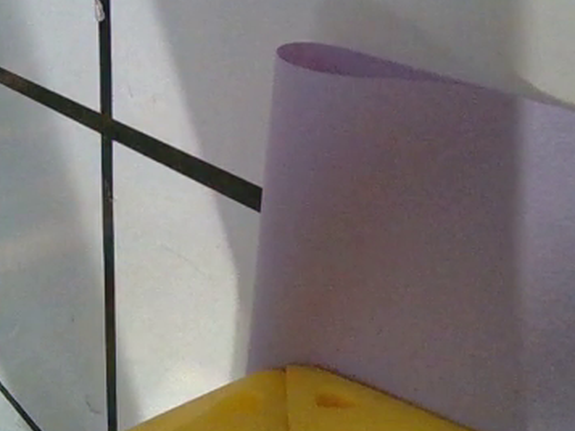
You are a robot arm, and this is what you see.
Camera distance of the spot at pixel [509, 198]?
It's about 2.5 inches away.

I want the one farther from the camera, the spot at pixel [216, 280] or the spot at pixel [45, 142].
The more distant is the spot at pixel [45, 142].

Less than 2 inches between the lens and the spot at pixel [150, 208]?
no

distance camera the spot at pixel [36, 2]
4.8 inches, roughly.

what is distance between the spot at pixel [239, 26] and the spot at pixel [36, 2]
That's roughly 2.4 inches.

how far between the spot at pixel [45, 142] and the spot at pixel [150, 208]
I get 1.5 inches.

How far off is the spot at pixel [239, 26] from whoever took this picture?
Its depth is about 3.4 inches.

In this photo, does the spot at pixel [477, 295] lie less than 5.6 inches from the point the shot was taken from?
yes

